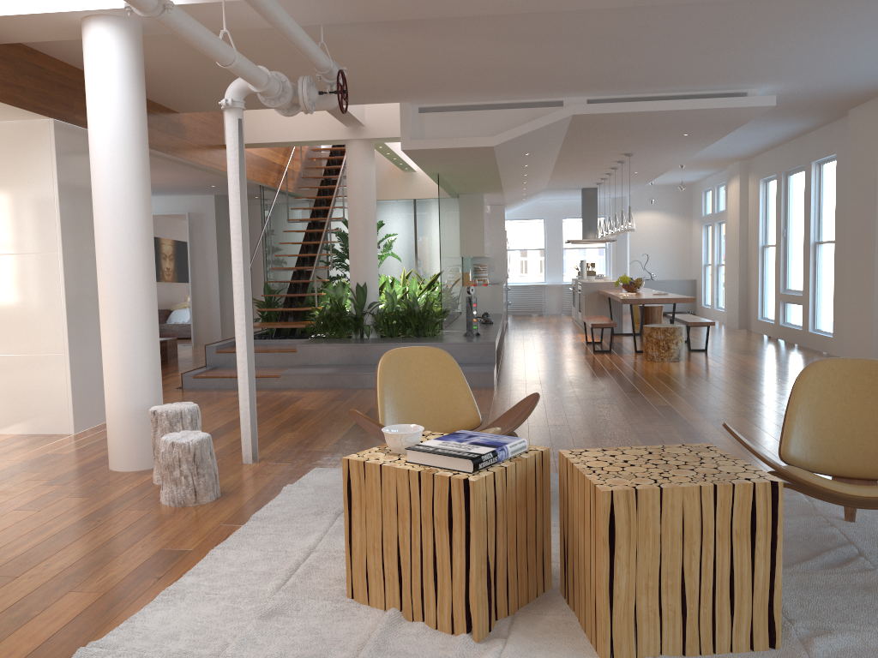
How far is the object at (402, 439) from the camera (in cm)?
269.8
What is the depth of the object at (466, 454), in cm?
259.1
